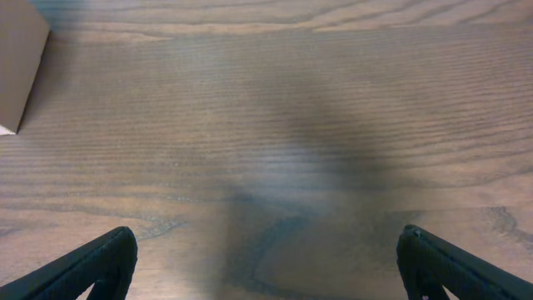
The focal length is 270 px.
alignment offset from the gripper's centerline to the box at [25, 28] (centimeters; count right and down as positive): -22, -7
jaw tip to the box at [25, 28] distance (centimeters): 30
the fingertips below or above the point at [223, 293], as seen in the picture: above
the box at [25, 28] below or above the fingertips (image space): above
